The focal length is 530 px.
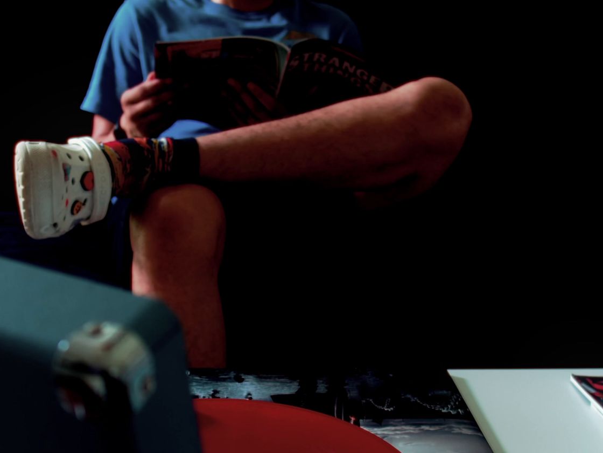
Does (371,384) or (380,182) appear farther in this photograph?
(380,182)

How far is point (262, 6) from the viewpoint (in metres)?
1.22

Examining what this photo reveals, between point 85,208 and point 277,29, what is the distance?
681 mm

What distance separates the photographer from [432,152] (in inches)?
35.7

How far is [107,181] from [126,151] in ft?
0.19

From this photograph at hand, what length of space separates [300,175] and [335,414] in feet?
1.35

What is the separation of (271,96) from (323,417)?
2.31ft

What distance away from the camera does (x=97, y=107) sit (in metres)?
1.15

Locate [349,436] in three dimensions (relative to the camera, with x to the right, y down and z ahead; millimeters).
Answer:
(37, 163, 414)

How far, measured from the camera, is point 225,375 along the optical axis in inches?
24.4

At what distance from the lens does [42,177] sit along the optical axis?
0.63 m

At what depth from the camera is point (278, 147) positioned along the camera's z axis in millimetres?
836

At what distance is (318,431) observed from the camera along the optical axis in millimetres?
412

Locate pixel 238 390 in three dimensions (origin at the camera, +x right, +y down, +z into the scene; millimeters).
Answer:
(-70, 181, 590)

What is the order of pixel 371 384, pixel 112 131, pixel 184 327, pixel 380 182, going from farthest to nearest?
pixel 112 131
pixel 380 182
pixel 184 327
pixel 371 384

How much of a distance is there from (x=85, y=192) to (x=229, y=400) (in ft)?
1.28

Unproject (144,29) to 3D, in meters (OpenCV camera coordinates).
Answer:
(-0.34, -0.42, 1.14)

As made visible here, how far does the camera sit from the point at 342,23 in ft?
4.04

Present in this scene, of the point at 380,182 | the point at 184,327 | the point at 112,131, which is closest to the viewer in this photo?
the point at 184,327

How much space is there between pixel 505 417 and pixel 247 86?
70 cm

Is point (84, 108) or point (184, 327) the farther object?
point (84, 108)

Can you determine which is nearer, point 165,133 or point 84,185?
point 84,185

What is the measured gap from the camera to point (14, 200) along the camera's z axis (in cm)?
122
